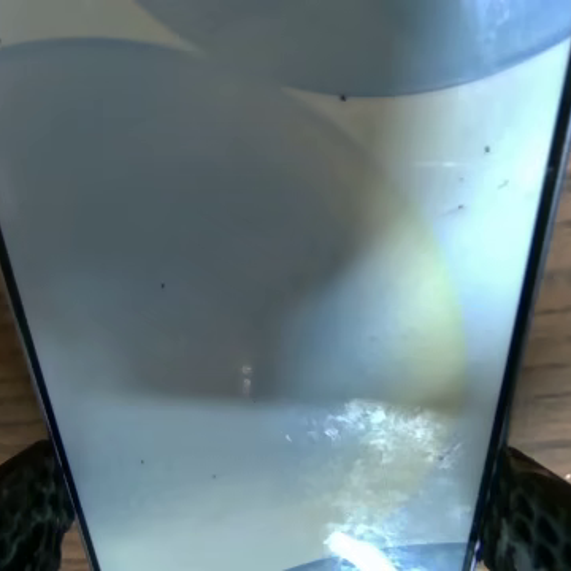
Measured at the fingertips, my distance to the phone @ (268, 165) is 0.057 m.
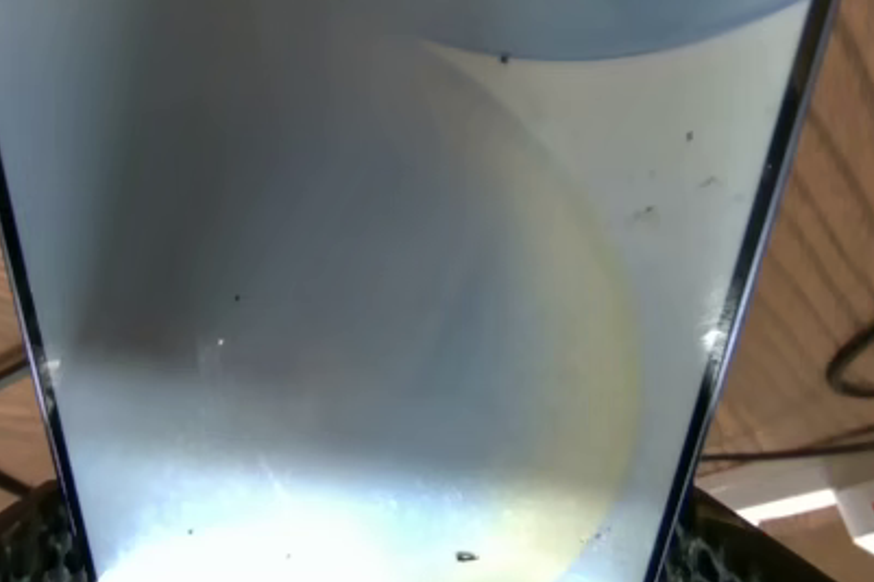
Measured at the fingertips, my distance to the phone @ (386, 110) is 0.057 m.
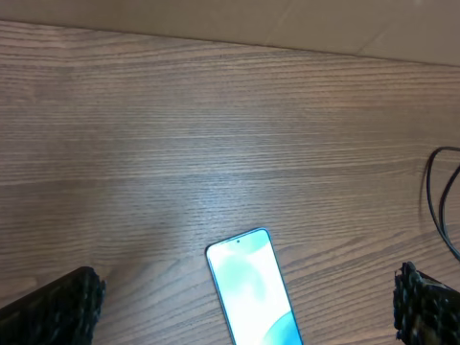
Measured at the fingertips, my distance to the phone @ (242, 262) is 0.260 m.
